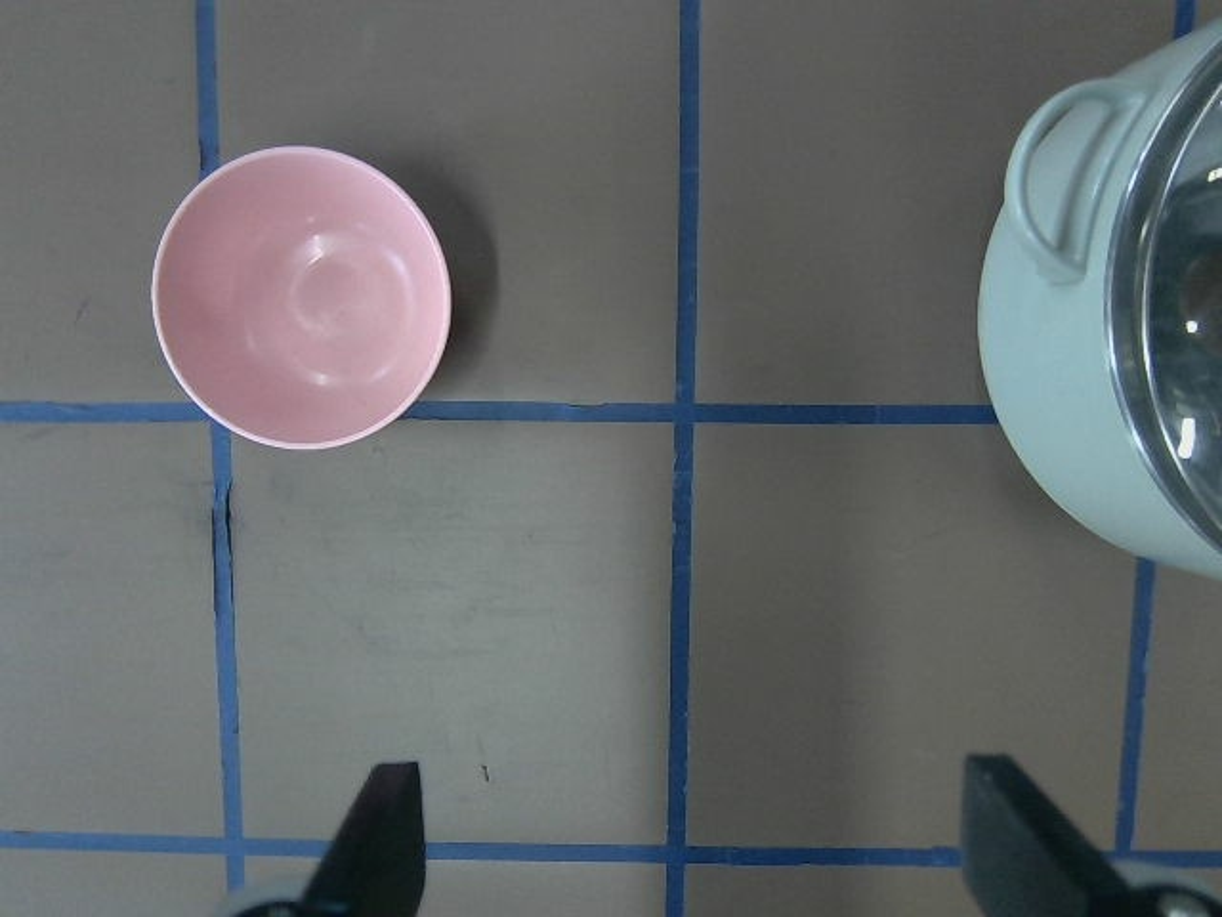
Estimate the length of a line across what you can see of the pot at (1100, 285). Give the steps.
Real size ≈ 19.0 cm
Opposite edges: (1099, 81), (1099, 533)
Apparent size = 533 - 81 = 452 px
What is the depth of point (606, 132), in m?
0.438
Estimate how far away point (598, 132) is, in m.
0.438
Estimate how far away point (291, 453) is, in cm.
45.8
